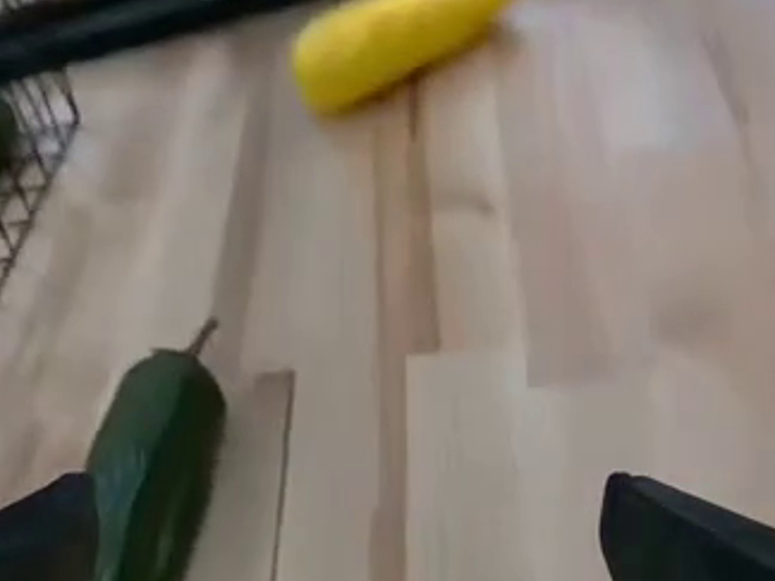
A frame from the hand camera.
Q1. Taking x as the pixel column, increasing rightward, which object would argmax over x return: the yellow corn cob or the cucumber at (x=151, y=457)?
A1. the yellow corn cob

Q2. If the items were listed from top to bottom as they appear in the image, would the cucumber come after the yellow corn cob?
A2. yes

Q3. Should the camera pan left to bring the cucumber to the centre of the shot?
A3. yes

